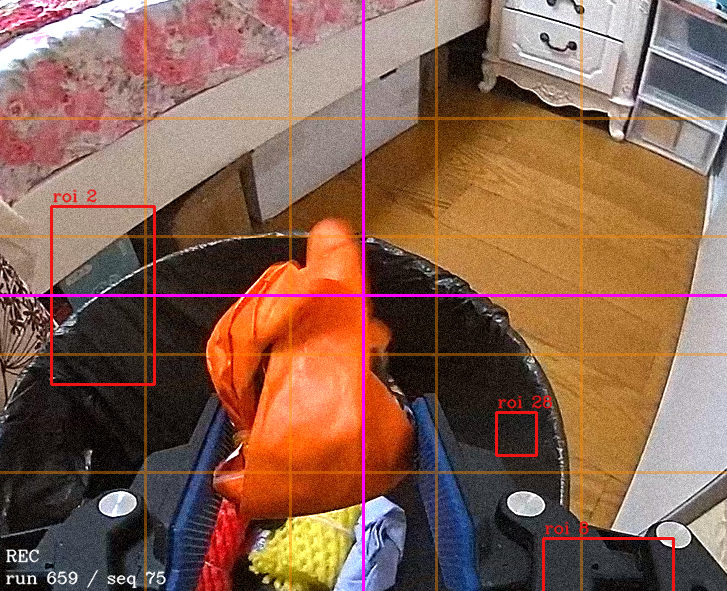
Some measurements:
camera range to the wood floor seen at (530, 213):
48.8 inches
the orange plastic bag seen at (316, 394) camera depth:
3.9 inches
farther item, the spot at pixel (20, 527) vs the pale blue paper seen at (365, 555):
the pale blue paper seen at (365, 555)
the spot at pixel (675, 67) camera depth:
50.1 inches
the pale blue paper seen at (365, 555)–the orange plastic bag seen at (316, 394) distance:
7.1 inches
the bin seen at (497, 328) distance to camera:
9.9 inches
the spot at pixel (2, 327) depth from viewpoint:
12.7 inches
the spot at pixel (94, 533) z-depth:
2.5 inches
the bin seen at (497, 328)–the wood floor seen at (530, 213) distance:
42.3 inches
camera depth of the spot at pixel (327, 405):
3.8 inches
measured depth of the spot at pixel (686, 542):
2.6 inches
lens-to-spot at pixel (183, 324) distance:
11.7 inches
